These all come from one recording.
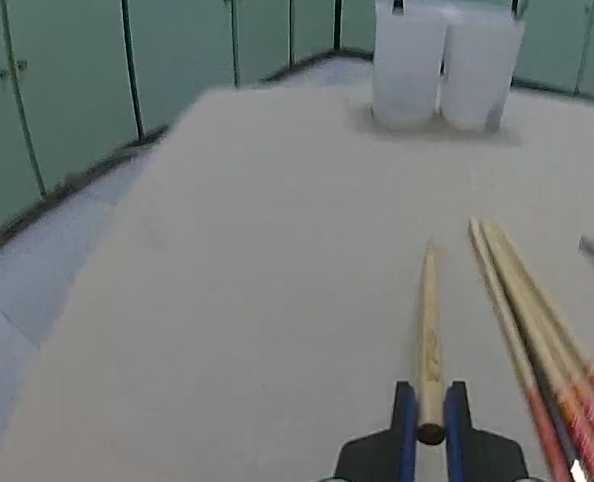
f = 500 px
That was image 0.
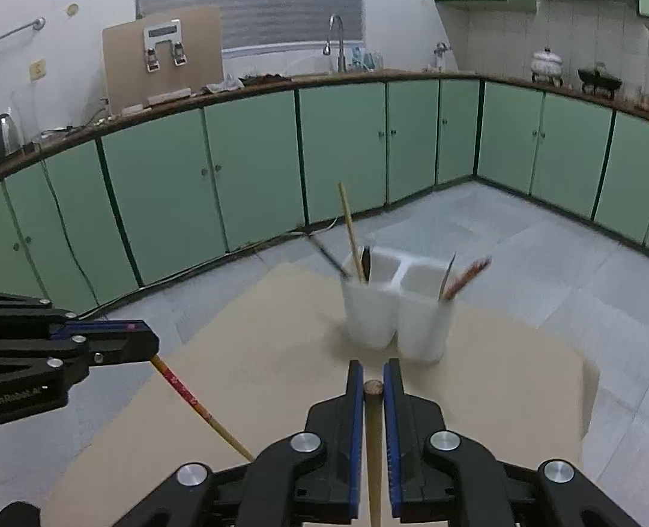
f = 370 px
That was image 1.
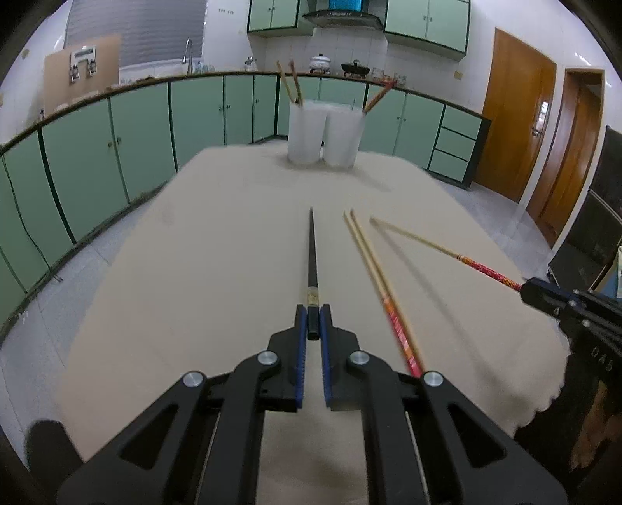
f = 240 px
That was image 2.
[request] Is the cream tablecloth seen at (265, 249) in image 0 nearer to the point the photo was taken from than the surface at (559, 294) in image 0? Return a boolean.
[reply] false
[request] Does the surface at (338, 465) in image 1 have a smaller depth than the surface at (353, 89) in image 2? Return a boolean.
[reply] true
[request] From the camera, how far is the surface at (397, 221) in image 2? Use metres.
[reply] 0.336
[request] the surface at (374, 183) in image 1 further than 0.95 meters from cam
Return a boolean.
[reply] true
